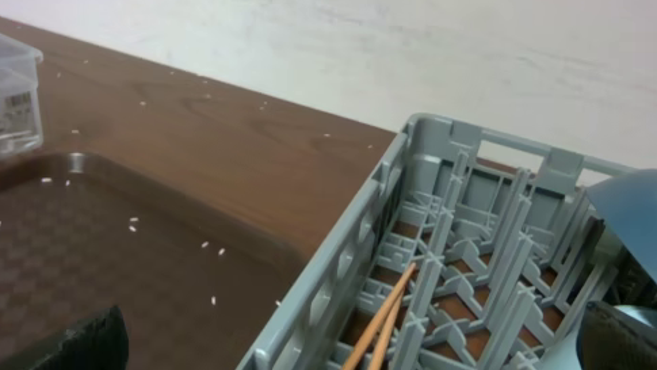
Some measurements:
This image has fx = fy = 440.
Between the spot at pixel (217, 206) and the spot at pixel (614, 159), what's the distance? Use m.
0.483m
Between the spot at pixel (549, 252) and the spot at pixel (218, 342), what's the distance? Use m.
0.299m
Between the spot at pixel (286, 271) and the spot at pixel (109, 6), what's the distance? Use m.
0.625m
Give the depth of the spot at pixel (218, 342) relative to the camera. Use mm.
290mm
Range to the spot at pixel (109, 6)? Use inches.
29.2in
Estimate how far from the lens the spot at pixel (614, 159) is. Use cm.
53.3cm
